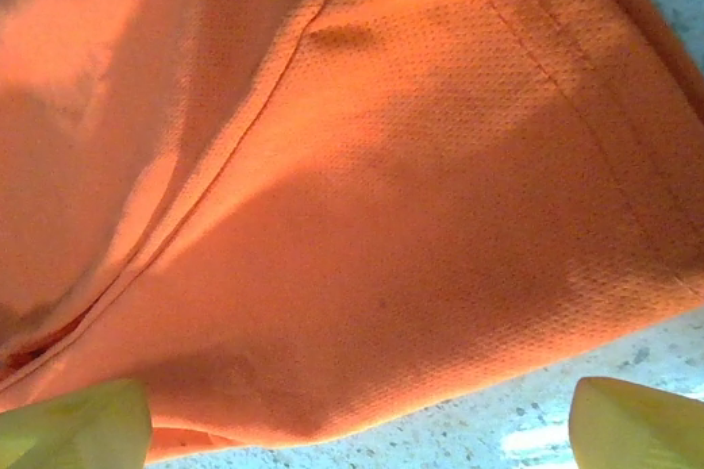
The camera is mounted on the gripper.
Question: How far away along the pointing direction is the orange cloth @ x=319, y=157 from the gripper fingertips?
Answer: Still 2.5in.

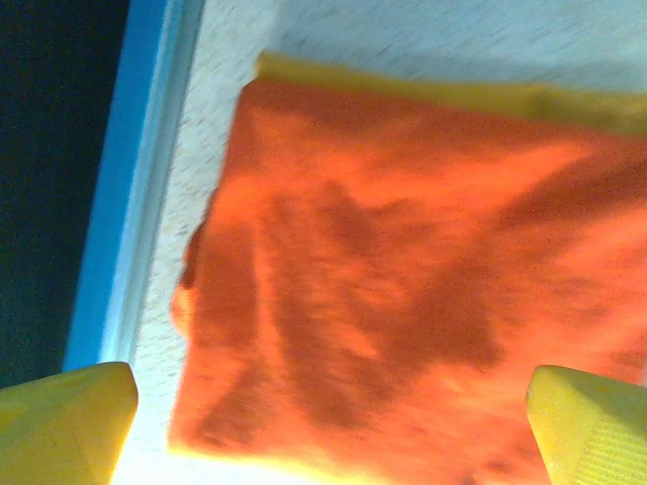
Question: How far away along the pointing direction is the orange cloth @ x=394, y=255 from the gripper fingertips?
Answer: Still 3.7in.

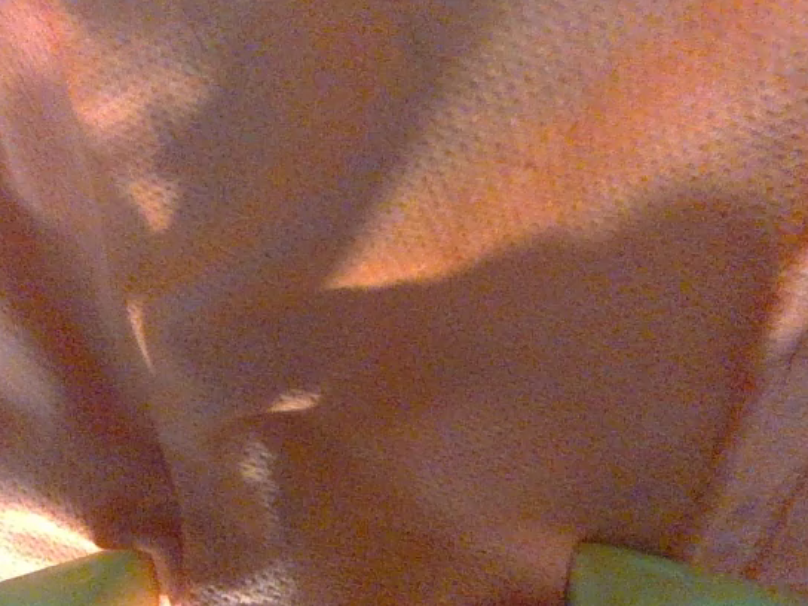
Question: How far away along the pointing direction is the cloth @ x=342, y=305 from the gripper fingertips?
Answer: Still 0.8in.

